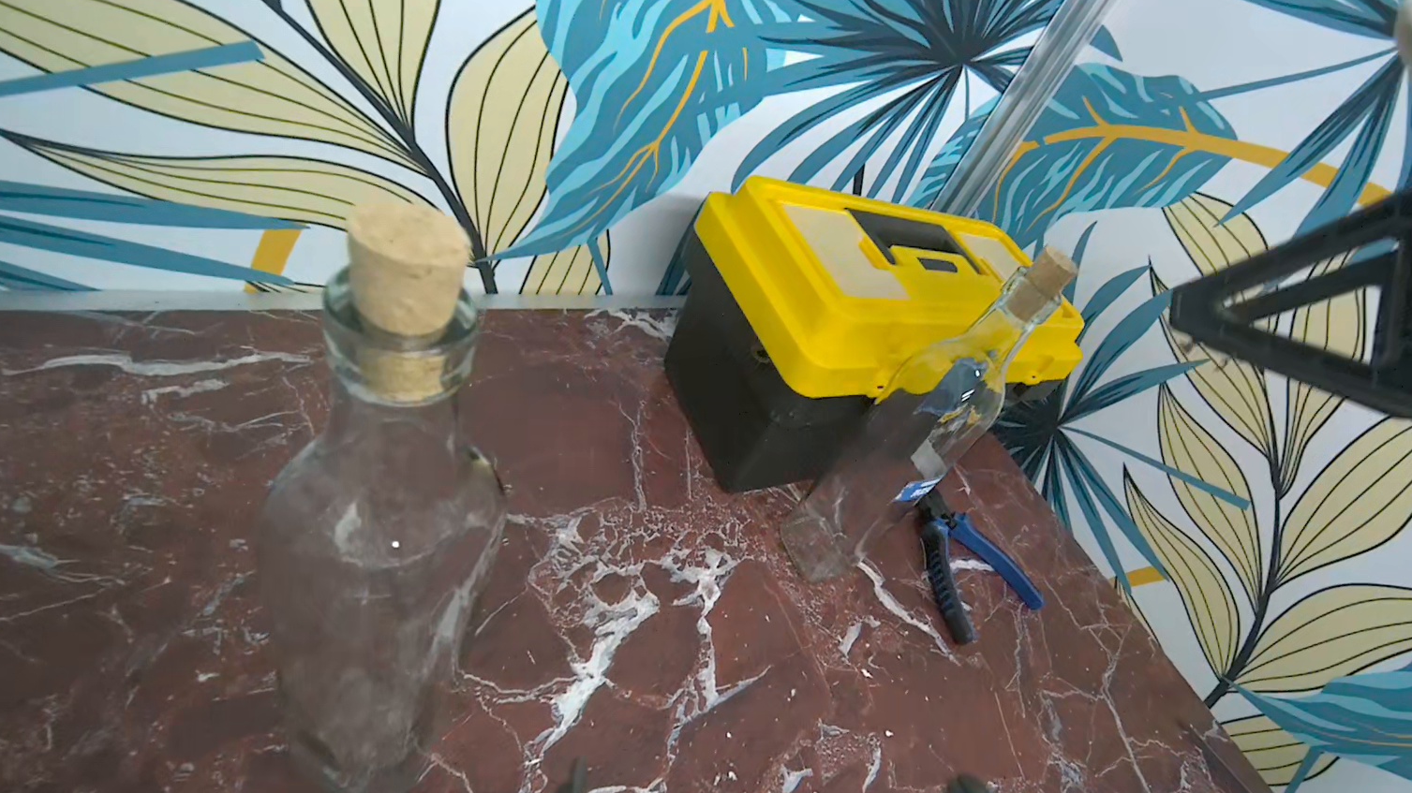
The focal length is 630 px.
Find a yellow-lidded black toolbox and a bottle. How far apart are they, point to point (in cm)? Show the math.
Yellow-lidded black toolbox: at (834, 282), depth ≈ 41.7 cm
Bottle: at (940, 403), depth ≈ 38.6 cm
Gap across the image ≈ 9.9 cm
Depth gap = 41.7 − 38.6 = 3.1 cm
Distance = √(gap across the image² + depth gap²) = √(9.9² + 3.1²) = 10.4 cm
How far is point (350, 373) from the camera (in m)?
0.139
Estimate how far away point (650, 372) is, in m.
0.555
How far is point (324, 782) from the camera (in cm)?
28.9
